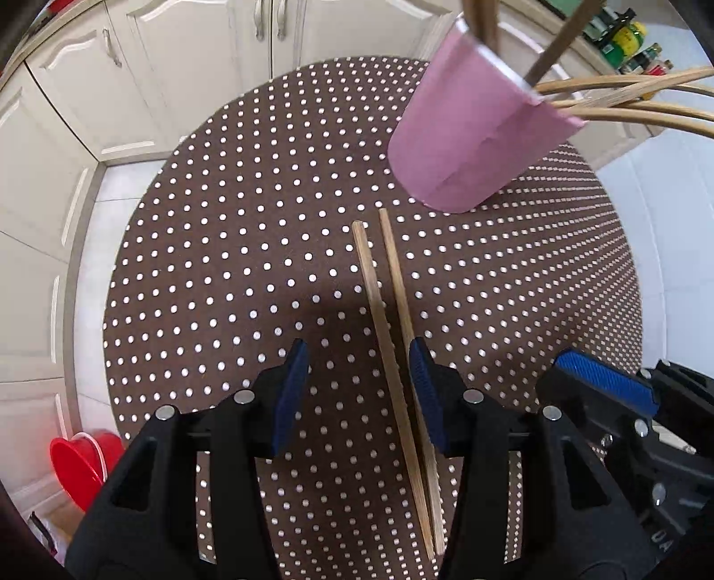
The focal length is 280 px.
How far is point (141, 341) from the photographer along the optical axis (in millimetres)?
118

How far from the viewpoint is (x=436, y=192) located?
0.510 feet

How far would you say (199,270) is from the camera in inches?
5.30

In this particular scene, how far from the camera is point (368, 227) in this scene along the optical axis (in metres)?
0.16

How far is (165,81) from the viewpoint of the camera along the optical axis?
443 mm

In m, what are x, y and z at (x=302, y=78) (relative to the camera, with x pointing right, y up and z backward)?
(-0.045, 0.158, -0.177)

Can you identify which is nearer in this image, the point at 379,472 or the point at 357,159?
the point at 379,472

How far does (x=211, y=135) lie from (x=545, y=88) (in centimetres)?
20.9

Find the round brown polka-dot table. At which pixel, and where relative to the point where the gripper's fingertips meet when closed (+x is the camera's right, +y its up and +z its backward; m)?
(222, 246), offset (-0.076, 0.051, -0.009)

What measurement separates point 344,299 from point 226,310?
65 millimetres

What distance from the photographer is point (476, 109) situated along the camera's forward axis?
0.09m

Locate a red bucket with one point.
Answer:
(85, 464)

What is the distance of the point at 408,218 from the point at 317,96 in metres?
0.12

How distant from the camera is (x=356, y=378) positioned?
14.2cm

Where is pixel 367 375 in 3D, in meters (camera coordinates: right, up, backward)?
(0.005, -0.054, -0.141)

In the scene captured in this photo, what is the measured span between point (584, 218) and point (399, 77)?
0.23m

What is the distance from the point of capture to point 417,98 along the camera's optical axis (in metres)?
0.12

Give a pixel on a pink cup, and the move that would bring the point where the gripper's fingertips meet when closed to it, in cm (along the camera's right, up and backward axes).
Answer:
(472, 138), offset (5.2, 9.7, 2.4)

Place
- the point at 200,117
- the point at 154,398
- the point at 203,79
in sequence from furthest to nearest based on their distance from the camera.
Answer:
the point at 200,117 → the point at 203,79 → the point at 154,398

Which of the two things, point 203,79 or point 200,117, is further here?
point 200,117
